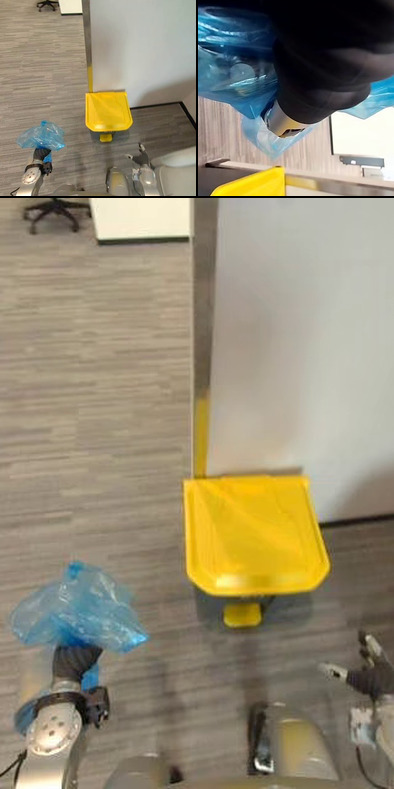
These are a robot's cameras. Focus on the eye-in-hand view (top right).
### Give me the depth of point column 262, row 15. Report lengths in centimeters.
8.3 cm

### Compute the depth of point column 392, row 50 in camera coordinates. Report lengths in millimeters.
53 mm

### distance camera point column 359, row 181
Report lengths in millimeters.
494 mm

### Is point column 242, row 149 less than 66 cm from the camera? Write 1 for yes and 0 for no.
0

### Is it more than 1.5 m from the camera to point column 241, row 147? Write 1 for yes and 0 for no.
0

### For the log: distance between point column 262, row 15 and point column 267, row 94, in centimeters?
5.0 cm

